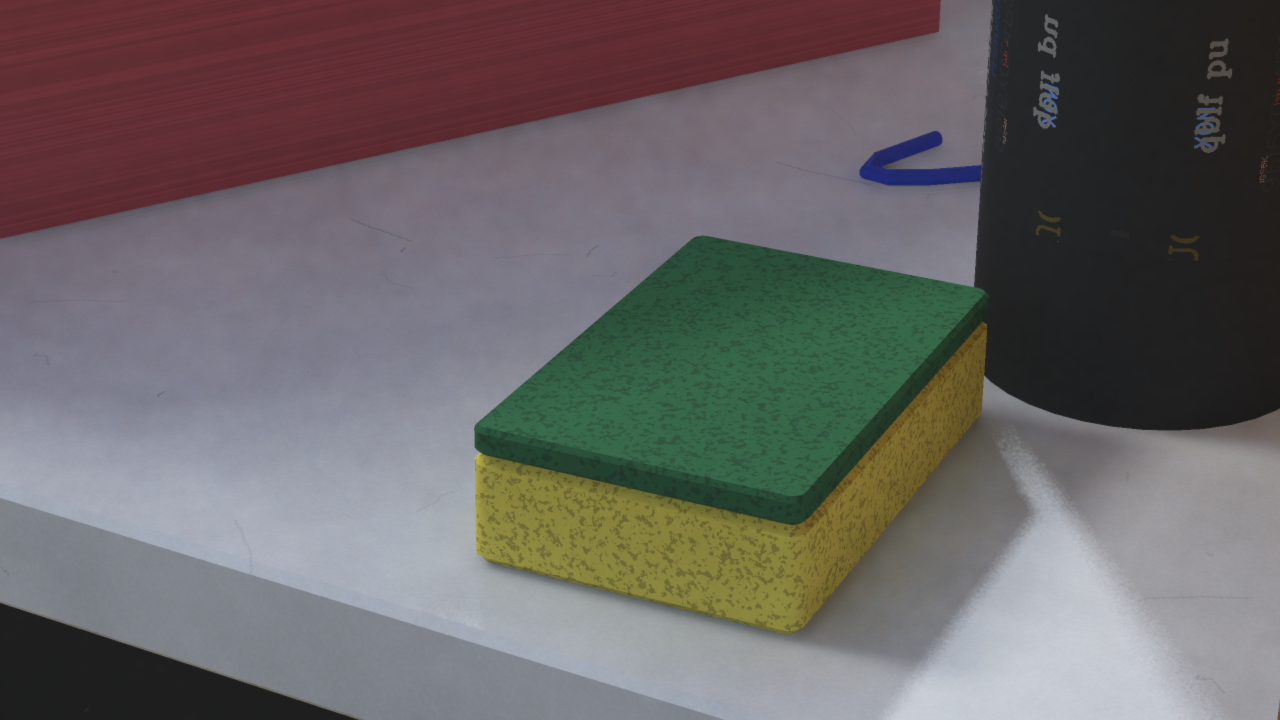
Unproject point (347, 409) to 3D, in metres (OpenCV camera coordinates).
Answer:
(-0.064, 0.011, 0.652)

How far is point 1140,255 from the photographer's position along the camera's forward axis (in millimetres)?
630

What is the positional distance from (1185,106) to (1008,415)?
0.265 ft

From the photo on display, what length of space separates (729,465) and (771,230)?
0.618 ft

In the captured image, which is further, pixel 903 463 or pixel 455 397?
pixel 455 397

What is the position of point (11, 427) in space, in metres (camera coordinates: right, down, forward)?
(-0.135, 0.014, 0.642)

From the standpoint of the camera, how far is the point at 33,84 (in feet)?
2.37

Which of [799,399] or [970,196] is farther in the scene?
[970,196]

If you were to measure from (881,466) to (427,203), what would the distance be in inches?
8.05

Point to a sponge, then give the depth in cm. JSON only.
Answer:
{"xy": [732, 431], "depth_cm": 57.7}

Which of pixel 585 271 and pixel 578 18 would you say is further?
pixel 578 18

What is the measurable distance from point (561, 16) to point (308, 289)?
0.434 ft

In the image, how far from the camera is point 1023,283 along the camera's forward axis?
649 mm

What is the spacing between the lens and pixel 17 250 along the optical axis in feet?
2.39

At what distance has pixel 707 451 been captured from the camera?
569 millimetres

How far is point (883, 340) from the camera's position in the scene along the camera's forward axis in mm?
615

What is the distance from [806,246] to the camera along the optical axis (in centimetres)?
73.6

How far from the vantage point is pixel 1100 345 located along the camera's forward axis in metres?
0.64
